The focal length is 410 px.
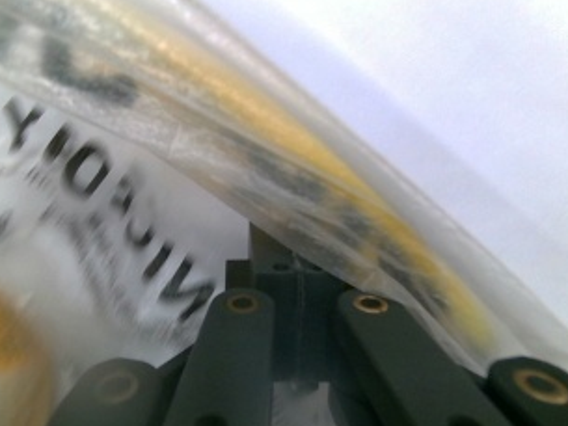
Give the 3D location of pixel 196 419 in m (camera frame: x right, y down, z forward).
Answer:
(-0.010, 0.024, 0.046)

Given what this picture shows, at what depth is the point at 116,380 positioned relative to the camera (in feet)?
0.177

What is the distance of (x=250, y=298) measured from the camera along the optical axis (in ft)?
0.236

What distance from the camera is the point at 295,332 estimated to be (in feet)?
0.257

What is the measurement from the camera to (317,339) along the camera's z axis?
0.078 meters

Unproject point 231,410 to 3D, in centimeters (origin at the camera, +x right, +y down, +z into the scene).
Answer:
(-0.6, 2.4, 4.8)

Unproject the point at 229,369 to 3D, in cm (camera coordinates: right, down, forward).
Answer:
(-0.7, 2.1, 5.5)

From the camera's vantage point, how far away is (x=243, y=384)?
0.053m

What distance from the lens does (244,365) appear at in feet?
0.183

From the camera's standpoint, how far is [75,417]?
47mm

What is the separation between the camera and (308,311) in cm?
7.9

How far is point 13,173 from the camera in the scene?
0.337 ft
